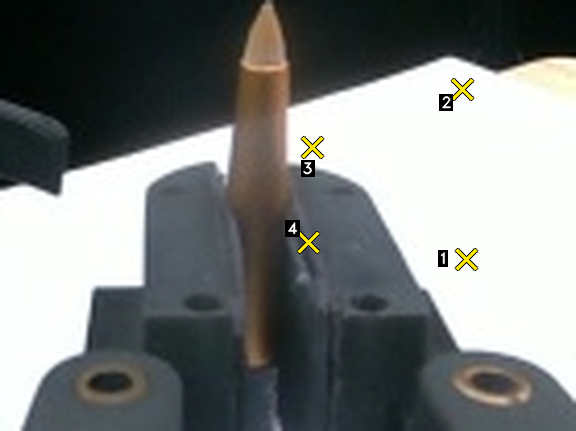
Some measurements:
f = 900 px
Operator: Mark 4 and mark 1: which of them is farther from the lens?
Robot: Mark 1.
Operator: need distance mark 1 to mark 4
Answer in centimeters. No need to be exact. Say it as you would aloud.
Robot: Thirty-six centimetres.
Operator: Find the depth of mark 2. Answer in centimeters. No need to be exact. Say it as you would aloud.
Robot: Sixty-one centimetres.
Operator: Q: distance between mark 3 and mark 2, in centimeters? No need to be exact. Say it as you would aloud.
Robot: Twelve centimetres.
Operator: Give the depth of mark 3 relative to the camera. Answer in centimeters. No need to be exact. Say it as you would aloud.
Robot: Fifty-six centimetres.
